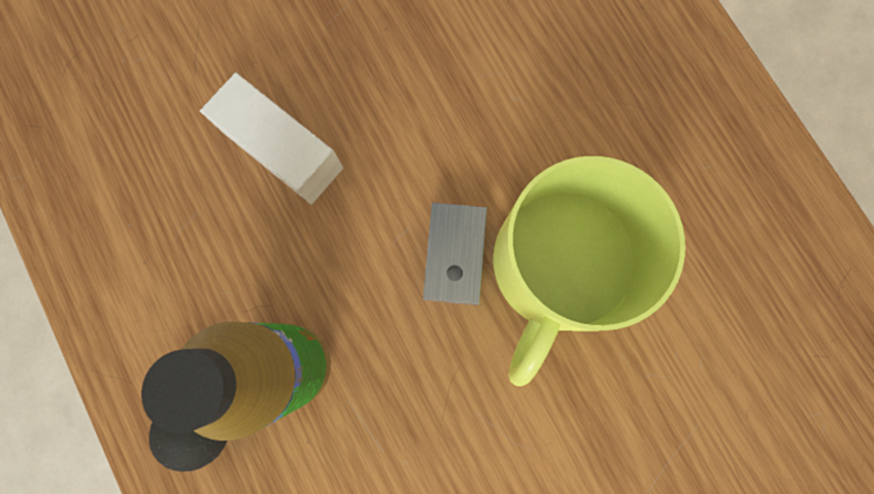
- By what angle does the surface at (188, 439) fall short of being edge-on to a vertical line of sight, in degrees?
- Approx. 68 deg
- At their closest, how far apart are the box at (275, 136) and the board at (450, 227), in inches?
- Approx. 2.6 inches
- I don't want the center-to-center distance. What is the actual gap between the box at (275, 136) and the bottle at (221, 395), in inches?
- Approx. 3.1 inches
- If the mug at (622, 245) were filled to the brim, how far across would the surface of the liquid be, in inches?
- Approx. 3.4 inches
